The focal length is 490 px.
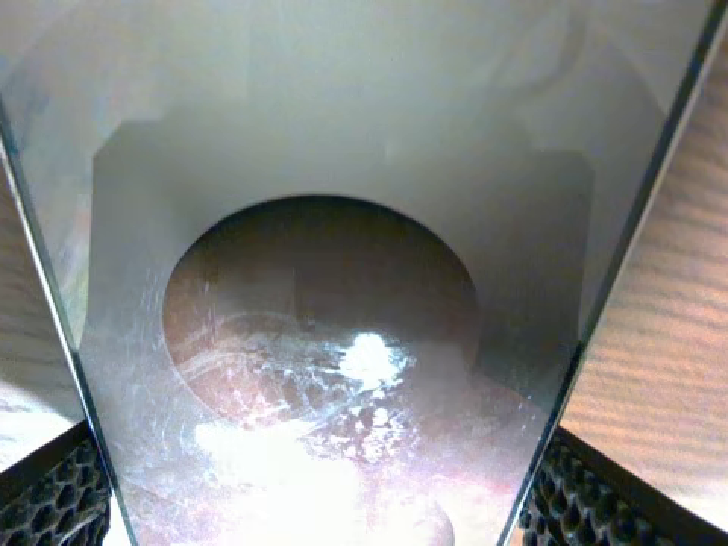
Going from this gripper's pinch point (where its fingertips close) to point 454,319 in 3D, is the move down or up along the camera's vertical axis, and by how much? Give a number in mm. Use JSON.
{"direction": "up", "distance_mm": 26}

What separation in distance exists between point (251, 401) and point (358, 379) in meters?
0.02

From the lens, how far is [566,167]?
0.245ft

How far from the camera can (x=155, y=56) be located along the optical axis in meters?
0.06

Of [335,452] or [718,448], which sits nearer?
[335,452]

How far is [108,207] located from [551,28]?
0.06 m

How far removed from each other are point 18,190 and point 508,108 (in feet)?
0.22

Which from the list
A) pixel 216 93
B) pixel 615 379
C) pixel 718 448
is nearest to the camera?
pixel 216 93

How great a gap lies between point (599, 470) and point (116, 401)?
7.9cm

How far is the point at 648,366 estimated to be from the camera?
0.386 feet

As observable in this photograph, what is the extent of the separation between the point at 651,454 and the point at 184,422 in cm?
12.6

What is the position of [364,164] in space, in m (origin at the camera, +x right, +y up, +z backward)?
(0.000, 0.015, -0.070)

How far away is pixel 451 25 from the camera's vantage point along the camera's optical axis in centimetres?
6.2

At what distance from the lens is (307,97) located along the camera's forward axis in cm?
6.4

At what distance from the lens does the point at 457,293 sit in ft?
0.26

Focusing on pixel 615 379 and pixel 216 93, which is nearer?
pixel 216 93

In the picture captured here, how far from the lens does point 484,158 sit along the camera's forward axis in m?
0.07

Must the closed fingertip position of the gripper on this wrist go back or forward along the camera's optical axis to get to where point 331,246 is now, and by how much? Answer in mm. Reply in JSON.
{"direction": "back", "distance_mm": 21}

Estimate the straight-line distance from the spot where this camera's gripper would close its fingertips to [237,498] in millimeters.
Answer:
19

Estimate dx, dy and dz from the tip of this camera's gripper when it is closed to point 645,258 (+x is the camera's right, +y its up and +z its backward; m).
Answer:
(0.063, 0.037, -0.003)

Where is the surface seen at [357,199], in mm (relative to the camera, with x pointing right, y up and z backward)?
(-1, 11, -72)

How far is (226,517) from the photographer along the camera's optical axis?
0.10 metres

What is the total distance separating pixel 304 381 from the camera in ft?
0.27

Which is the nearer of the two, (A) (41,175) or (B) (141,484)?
(A) (41,175)

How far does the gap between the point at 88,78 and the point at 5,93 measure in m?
0.01

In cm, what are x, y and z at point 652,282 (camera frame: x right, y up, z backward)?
(5.7, -0.2, -10.2)

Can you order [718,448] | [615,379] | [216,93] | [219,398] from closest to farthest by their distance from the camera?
[216,93] → [219,398] → [615,379] → [718,448]
